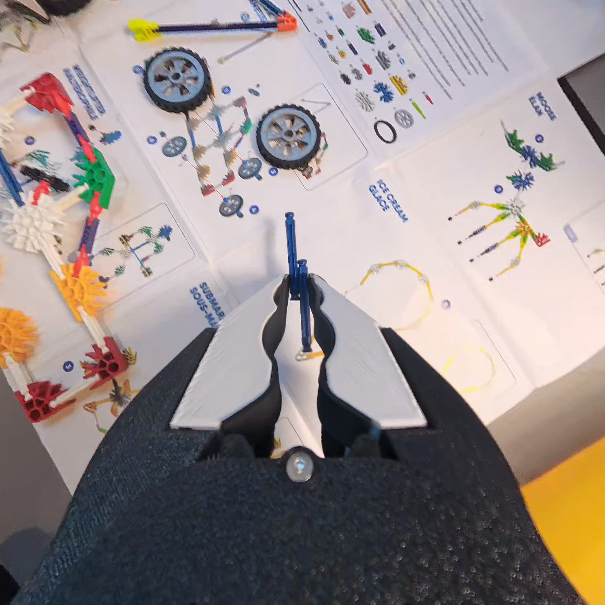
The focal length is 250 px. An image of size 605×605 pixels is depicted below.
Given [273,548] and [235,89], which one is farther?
[235,89]

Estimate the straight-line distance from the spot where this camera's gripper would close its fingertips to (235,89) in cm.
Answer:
15.1

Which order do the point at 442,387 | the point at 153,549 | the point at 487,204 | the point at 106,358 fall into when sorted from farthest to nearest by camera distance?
the point at 487,204 → the point at 106,358 → the point at 442,387 → the point at 153,549

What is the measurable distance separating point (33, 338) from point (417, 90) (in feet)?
1.029

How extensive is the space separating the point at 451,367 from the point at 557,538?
94 millimetres

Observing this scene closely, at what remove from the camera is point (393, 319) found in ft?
0.565

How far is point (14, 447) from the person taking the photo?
0.157 meters

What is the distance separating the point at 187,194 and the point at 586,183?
0.287 metres

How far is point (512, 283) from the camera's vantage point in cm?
17.6

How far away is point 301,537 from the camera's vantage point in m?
0.043

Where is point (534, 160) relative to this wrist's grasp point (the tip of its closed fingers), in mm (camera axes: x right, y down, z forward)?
(169, -89, 32)

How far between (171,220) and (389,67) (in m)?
0.195

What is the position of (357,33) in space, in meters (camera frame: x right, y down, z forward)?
(0.041, -0.202, 0.190)

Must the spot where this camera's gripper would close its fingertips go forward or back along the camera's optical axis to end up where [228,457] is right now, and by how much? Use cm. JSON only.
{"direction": "back", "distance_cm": 9.6}

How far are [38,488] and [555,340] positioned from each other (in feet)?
1.137

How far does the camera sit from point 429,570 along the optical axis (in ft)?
0.129

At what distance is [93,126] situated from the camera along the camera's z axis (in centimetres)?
17.8

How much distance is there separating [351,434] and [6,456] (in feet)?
0.730

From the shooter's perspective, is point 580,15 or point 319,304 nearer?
point 319,304

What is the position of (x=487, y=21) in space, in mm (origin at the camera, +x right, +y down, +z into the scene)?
(140, -213, 193)

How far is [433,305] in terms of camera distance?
6.84 inches

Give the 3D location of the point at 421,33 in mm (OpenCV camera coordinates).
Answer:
(89, -202, 191)

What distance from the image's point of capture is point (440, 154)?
183 millimetres

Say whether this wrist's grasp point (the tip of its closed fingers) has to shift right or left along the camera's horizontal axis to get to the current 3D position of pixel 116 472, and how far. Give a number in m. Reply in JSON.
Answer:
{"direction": "left", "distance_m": 0.040}

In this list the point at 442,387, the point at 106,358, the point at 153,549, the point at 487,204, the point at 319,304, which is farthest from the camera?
the point at 487,204

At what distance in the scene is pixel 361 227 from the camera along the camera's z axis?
6.98 inches

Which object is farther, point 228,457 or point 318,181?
point 318,181
